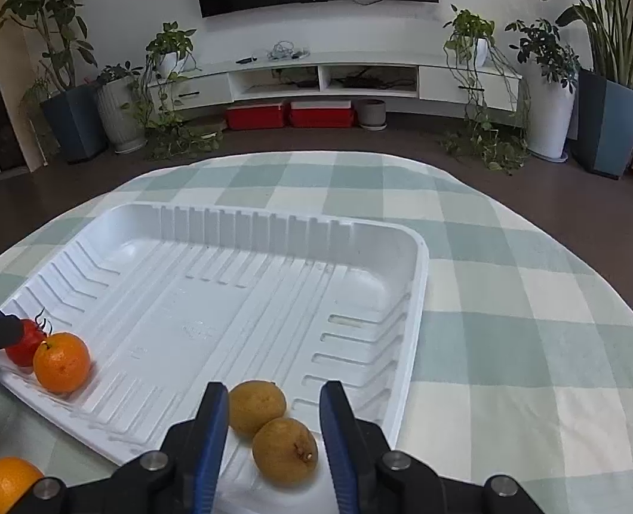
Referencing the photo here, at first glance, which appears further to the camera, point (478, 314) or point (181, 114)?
point (181, 114)

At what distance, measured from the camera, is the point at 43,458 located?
13.5 centimetres

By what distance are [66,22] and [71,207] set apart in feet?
4.56

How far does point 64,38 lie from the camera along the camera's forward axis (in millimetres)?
1739

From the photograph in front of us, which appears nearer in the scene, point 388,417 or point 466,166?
point 388,417

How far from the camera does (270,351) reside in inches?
7.91

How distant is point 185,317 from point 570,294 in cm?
27.5

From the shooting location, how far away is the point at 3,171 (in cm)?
235.6

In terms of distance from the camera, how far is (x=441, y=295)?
0.23 metres

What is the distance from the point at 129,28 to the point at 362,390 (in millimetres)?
2594

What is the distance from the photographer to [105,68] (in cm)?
189.0

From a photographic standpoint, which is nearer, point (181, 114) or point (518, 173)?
point (518, 173)

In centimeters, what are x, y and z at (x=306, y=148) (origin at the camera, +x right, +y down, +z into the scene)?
(-4.3, -54.7, 178.7)

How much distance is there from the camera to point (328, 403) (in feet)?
0.33

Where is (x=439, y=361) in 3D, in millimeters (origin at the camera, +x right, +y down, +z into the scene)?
(69, 55, 187)

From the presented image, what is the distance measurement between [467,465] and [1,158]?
3690 mm

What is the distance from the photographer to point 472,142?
65.67 inches

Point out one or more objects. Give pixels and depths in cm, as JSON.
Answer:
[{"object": "brown fruit", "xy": [285, 451], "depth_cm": 12.9}, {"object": "checked tablecloth", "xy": [540, 364], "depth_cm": 17.8}]
